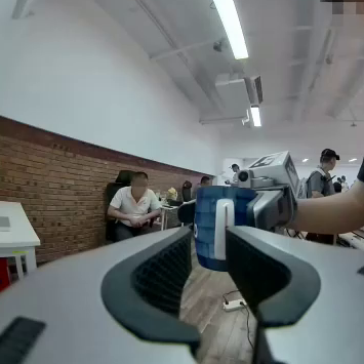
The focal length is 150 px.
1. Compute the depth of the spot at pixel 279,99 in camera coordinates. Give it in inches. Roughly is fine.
119 inches
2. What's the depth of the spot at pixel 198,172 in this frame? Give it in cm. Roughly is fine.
420 centimeters
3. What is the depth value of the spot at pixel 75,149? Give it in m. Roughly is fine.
1.57 meters
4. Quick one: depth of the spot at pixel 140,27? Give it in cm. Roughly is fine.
147 centimeters
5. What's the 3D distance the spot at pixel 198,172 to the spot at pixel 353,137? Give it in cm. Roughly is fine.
504 centimeters
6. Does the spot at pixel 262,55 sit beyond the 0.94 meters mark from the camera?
yep
